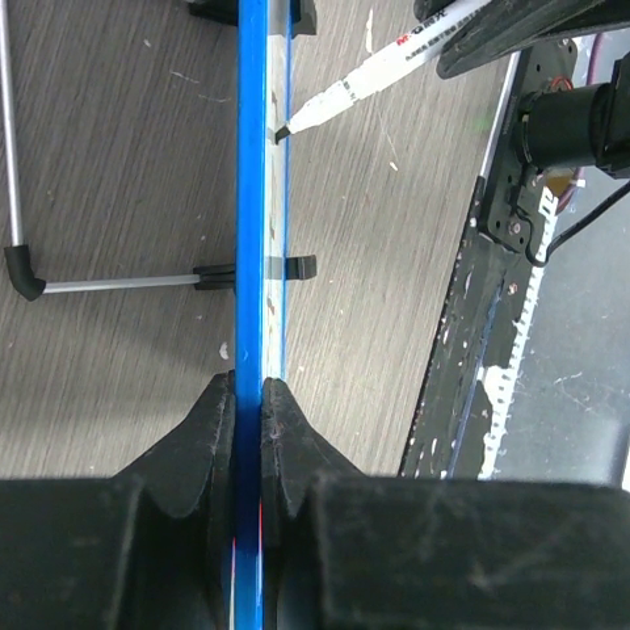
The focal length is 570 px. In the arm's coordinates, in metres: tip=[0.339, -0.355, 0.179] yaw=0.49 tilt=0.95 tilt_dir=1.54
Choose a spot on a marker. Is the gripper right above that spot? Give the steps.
Marker: pixel (415, 49)
Going straight down, the gripper lands at: (64, 330)
Error right in the picture: about 0.049 m
Error up in the picture: about 0.093 m
Picture right, in the arm's axes = (cos(yaw), sin(yaw)) = (cos(0.49), sin(0.49)) = (0.882, 0.471)
Picture up, in the arm's axes = (-sin(yaw), cos(yaw)) = (-0.471, 0.882)
Move = error right * picture right + error up * picture up = 0.049 * (0.882, 0.471) + 0.093 * (-0.471, 0.882) = (-0.001, 0.105) m
Goal = tip + move = (0.339, -0.355) + (-0.001, 0.105) = (0.338, -0.250) m
Distance to move = sqrt((-0.001)^2 + 0.105^2) = 0.105 m
Lined up (within 0.02 m)? 0.105 >= 0.02, so no
